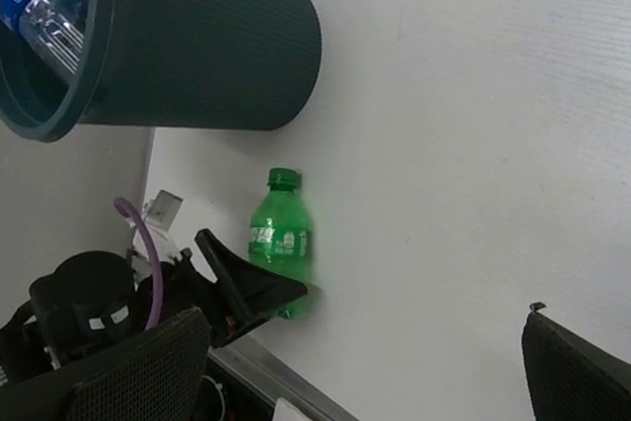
Query: How far would my fingertips travel in a straight line to get to the green bottle seen at [279, 249] in cm? Return JSON.
Result: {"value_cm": 42}
